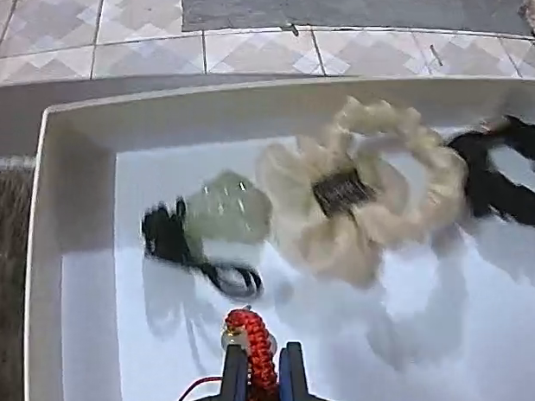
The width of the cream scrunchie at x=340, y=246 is 54 mm.
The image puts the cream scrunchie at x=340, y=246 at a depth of 202 mm.
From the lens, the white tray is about 195 mm away.
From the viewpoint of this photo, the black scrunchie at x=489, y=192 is 221 mm away.
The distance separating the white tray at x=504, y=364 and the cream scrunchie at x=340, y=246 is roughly 83 mm.
